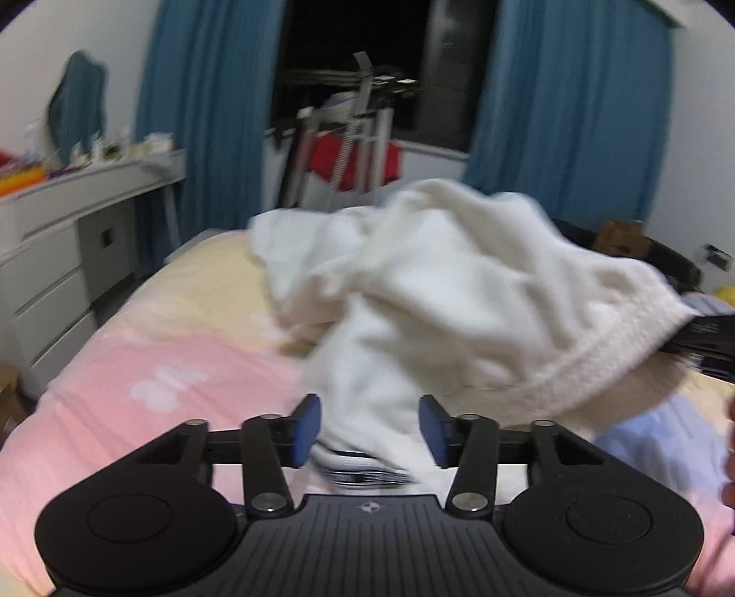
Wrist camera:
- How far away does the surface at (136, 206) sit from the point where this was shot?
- 1.59 metres
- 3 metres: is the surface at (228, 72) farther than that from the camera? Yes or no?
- no
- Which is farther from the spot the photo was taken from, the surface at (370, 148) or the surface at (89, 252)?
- the surface at (89, 252)
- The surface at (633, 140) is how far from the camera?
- 1.44 metres
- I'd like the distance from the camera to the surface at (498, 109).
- 1.45 metres
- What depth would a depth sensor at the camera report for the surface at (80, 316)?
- 0.95 metres
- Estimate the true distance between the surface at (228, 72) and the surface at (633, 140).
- 2.36 metres
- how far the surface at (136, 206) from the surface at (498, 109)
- 2.08 metres
